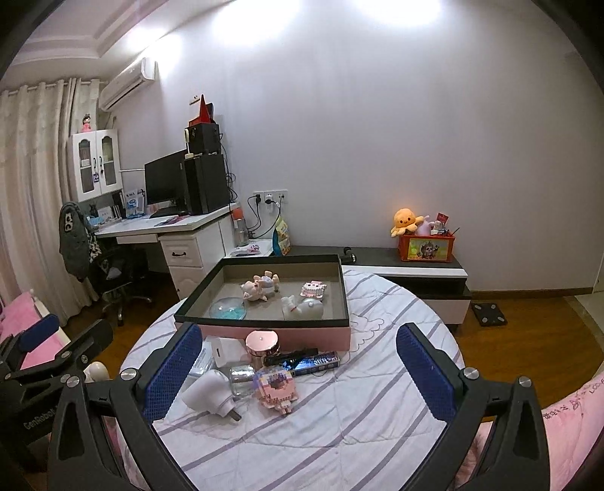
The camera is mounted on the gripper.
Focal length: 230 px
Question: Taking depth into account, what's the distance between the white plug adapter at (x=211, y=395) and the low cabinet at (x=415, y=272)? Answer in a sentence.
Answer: The segment joining the white plug adapter at (x=211, y=395) and the low cabinet at (x=415, y=272) has a length of 45.9 inches.

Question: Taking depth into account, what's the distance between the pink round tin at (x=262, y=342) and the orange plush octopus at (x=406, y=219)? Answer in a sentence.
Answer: The segment joining the pink round tin at (x=262, y=342) and the orange plush octopus at (x=406, y=219) has a length of 46.3 inches.

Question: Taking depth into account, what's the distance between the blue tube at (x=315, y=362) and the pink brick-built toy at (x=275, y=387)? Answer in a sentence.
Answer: The segment joining the blue tube at (x=315, y=362) and the pink brick-built toy at (x=275, y=387) has a length of 2.8 inches.

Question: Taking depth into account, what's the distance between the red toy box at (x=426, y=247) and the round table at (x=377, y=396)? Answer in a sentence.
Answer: The segment joining the red toy box at (x=426, y=247) and the round table at (x=377, y=396) has a length of 46.2 inches.

